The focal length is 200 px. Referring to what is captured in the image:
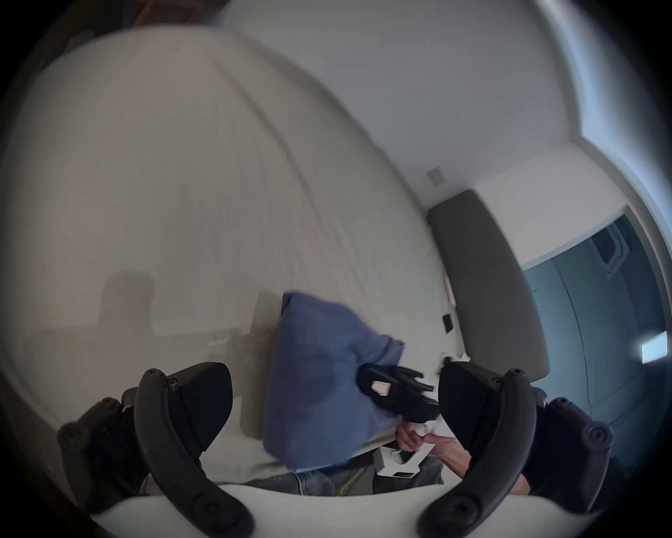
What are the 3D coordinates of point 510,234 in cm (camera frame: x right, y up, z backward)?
(121.0, 24.3, -101.7)

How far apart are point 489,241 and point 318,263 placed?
4.396 feet

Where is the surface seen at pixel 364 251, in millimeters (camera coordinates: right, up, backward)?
(56, 37, -395)

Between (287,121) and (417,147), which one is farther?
(417,147)

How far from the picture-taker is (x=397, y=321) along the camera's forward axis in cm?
40.3

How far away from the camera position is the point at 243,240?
187mm

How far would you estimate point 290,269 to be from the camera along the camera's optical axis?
223 mm

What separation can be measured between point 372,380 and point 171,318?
205mm

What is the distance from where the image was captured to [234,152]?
0.704 feet

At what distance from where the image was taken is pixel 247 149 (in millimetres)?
235

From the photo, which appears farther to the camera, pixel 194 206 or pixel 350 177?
pixel 350 177

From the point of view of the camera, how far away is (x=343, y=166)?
50.0 cm

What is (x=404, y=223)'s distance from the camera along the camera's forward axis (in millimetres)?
806

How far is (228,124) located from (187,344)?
299 mm

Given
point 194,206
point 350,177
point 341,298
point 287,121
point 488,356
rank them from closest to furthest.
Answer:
point 194,206 < point 341,298 < point 287,121 < point 350,177 < point 488,356

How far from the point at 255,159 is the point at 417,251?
2.463 ft

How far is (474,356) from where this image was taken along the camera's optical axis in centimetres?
88.0

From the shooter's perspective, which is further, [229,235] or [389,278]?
[389,278]

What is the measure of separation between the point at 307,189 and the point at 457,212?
1470 mm

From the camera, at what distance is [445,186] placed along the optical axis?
1.415 m

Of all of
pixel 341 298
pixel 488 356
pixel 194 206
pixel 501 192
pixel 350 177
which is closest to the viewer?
pixel 194 206

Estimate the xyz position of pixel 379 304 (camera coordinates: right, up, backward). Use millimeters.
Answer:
(81, -65, -364)

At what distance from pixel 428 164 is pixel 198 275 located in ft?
5.286
